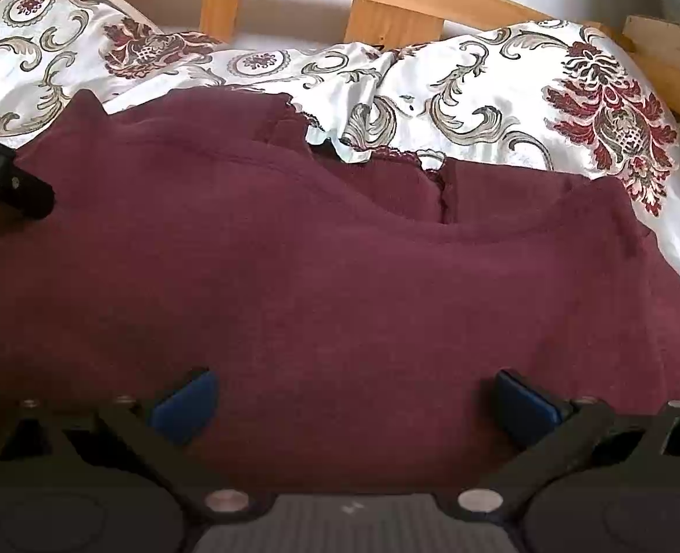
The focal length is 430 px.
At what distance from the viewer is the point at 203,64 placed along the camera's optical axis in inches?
15.86

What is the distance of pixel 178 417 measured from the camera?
104mm

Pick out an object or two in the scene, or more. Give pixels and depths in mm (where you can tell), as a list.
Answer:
- white satin bedspread (496, 102): 332 mm
- maroon garment (304, 288)

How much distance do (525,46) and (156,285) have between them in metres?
0.421

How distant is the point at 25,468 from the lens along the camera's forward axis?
0.175ft

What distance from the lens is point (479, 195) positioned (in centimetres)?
26.1

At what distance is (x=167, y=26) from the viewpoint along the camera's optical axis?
47.9 cm

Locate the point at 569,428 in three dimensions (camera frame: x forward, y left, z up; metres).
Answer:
(0.075, -0.046, -0.031)

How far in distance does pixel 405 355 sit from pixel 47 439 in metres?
0.111

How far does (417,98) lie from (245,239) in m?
0.250

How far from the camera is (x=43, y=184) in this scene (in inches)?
6.73

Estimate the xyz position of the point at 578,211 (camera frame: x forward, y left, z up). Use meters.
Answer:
(0.211, -0.131, 0.036)

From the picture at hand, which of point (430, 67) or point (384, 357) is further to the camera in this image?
point (430, 67)

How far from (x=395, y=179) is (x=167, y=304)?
17.3cm

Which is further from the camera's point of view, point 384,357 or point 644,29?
point 644,29

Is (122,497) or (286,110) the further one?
(286,110)

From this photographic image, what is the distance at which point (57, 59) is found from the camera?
0.372 m

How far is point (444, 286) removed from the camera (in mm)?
169
